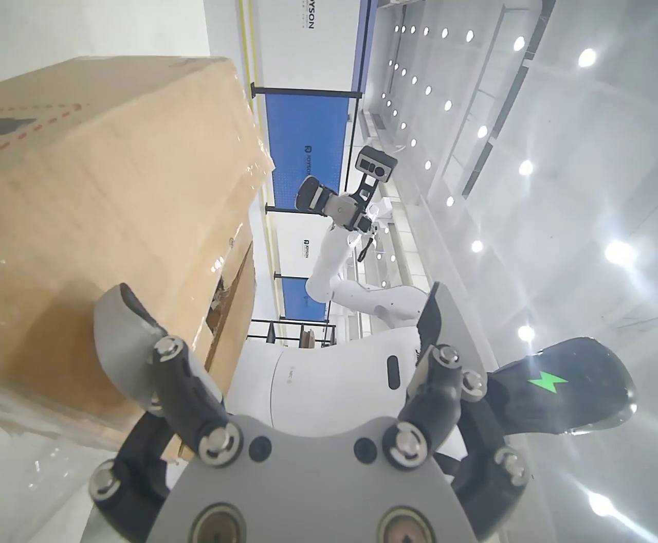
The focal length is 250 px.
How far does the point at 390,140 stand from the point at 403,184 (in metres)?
1.569

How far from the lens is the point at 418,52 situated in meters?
6.262

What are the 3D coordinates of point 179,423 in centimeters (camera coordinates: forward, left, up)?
(6.3, 3.6, -3.9)

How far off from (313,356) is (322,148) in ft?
9.154

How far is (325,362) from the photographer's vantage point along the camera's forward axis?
562mm

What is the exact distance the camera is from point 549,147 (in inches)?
152.05

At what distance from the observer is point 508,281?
455.0 centimetres

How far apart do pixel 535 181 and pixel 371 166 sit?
5.571 m

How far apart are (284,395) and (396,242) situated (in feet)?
21.851

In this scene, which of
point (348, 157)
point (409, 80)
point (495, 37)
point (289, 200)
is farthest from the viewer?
point (409, 80)

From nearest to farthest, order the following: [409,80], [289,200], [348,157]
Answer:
[348,157]
[289,200]
[409,80]

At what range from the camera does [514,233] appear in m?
4.603

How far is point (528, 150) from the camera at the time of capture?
4.222 meters

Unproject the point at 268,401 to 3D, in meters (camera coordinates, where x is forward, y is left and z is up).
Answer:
(0.528, 0.100, -0.272)

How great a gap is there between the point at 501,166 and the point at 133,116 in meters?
6.381

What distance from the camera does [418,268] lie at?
6.141m

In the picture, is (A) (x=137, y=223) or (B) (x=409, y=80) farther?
(B) (x=409, y=80)

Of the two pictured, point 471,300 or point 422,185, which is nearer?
point 471,300

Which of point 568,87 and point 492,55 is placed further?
point 492,55

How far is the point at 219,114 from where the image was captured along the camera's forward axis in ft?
0.709

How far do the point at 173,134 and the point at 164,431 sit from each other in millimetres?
168

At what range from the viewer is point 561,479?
10.314ft

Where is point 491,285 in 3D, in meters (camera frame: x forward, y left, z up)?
(4.868, -3.576, -0.188)
